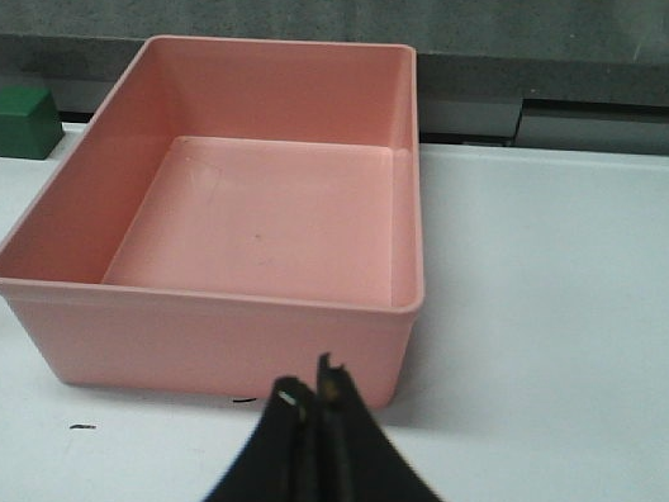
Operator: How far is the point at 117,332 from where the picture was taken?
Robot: 0.353 m
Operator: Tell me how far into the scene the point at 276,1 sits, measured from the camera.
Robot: 0.646 m
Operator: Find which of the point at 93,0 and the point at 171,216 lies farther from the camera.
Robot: The point at 93,0
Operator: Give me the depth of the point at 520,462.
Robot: 0.373 m
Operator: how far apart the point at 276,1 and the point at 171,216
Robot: 0.269 m
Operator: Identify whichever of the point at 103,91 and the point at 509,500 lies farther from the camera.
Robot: The point at 103,91
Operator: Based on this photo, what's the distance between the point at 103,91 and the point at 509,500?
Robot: 0.512 m
